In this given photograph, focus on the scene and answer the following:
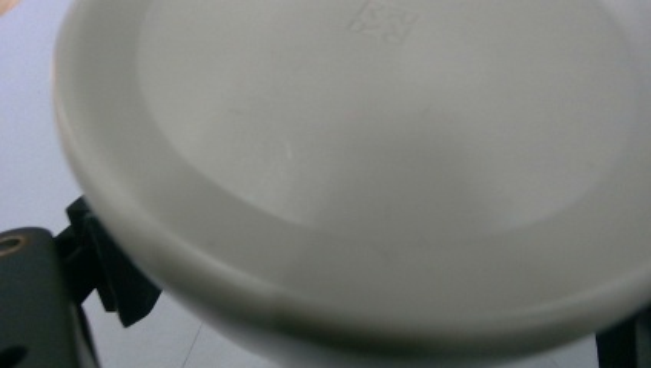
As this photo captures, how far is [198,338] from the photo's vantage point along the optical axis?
17.4 cm

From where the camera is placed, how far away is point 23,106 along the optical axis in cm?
25.8

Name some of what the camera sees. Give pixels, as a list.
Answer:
- lid (369, 154)

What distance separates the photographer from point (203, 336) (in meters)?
0.175

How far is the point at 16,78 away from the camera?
0.274 m

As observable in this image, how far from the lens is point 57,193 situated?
218mm

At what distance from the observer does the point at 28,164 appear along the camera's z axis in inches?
9.03

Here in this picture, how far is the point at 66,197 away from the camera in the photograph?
21.7 centimetres

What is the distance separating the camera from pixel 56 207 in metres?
0.212
